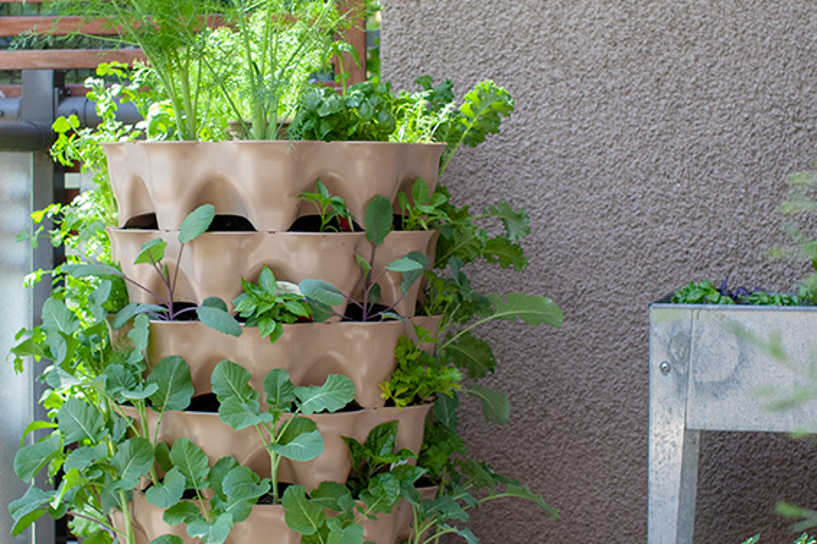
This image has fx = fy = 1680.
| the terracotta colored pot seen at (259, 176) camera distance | 266 centimeters |
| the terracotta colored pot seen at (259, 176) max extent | 52 centimeters |
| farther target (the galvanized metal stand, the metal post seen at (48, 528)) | the metal post |
